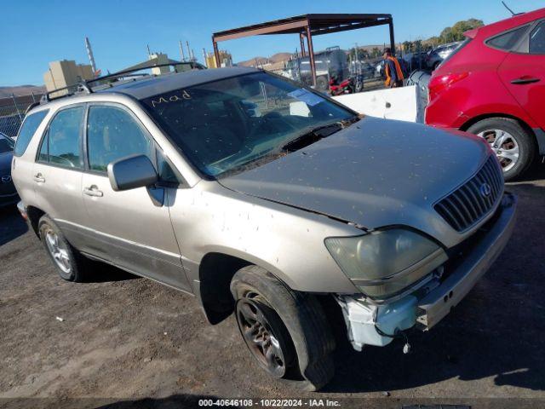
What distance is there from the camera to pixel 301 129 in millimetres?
3221

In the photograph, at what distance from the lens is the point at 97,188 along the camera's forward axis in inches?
133

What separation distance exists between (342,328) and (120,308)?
7.32 ft

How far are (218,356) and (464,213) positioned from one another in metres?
1.86

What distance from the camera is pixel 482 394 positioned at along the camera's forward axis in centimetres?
235

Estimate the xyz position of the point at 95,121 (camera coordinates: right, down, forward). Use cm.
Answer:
(-139, -65, 352)

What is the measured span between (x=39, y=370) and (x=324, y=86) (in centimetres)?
2165

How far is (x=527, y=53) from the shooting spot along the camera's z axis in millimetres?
4660

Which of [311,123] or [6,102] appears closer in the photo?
[311,123]

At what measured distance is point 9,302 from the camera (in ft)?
15.1

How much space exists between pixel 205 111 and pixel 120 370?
6.30 feet

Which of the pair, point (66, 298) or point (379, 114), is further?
point (379, 114)

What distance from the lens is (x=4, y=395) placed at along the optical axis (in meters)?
3.09

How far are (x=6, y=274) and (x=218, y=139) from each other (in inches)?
155

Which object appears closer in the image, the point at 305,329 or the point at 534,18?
the point at 305,329

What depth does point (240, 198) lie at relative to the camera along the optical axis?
2398 mm

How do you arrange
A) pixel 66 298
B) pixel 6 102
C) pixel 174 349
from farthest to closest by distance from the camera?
pixel 6 102, pixel 66 298, pixel 174 349

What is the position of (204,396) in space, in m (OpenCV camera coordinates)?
(-0.41, 1.17, 2.71)

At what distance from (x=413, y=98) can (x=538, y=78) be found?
7.79ft

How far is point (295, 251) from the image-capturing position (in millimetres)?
2150

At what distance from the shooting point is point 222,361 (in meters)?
3.01

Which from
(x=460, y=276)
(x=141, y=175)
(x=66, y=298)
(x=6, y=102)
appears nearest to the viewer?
(x=460, y=276)

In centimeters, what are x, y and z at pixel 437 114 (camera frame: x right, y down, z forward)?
(193, -105, 523)
